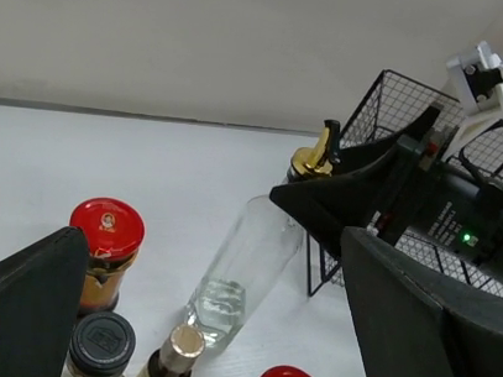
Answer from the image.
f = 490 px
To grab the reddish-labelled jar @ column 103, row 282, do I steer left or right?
left
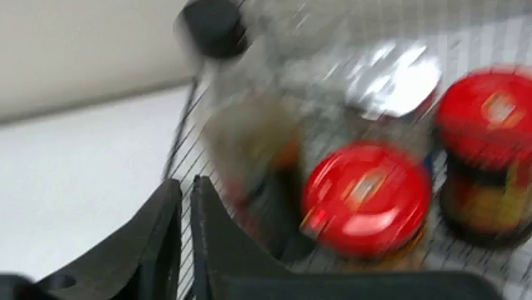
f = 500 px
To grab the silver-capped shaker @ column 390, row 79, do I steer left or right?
right
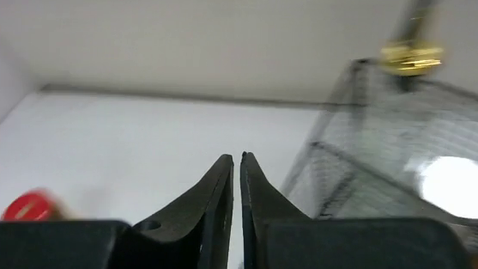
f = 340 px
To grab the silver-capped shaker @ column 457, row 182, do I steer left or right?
right
